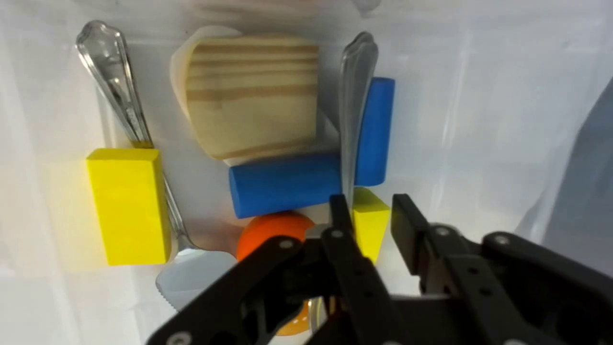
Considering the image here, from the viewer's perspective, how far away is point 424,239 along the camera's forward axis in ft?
0.435

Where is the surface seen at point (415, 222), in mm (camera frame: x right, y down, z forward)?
(43, 19, 141)

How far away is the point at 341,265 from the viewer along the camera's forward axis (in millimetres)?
100

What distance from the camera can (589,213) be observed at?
363 mm

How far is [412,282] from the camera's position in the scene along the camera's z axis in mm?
323

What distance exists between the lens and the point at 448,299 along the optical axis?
0.095m

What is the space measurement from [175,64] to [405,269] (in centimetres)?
24.9

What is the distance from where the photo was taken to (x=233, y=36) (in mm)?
181

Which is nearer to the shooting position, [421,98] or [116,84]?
[116,84]

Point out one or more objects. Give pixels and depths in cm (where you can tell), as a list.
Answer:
- wooden block (254,102): 18.5 cm
- small yellow block (368,232): 20.5 cm
- metal handle (354,86)

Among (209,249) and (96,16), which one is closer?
(96,16)

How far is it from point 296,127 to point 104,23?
0.104 meters

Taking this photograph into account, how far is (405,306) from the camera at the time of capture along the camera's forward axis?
0.302 feet

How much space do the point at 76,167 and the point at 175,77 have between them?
0.068 meters

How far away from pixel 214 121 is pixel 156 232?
67mm

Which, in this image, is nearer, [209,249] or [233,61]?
[233,61]

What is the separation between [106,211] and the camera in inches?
6.93

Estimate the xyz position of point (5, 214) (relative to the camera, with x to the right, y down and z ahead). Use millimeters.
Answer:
(-148, 20, 172)
